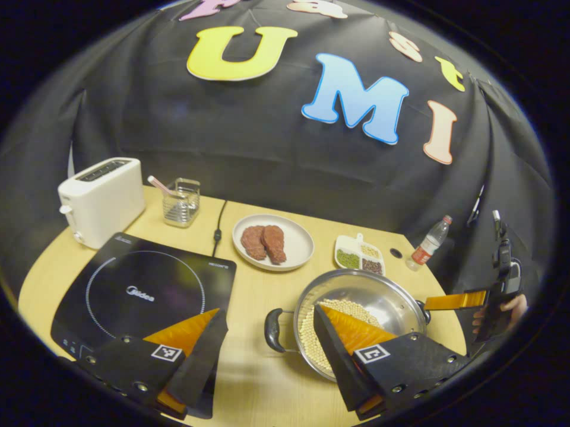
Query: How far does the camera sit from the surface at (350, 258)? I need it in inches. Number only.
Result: 19.2
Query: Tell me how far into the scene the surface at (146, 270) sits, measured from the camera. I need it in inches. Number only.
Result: 9.7
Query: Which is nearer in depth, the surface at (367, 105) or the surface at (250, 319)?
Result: surface at (250, 319)
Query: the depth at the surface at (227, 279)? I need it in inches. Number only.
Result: 11.4
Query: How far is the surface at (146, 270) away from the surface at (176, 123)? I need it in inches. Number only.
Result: 20.6
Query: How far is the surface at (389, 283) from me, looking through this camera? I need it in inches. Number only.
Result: 13.3
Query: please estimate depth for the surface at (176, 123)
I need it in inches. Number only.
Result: 18.9
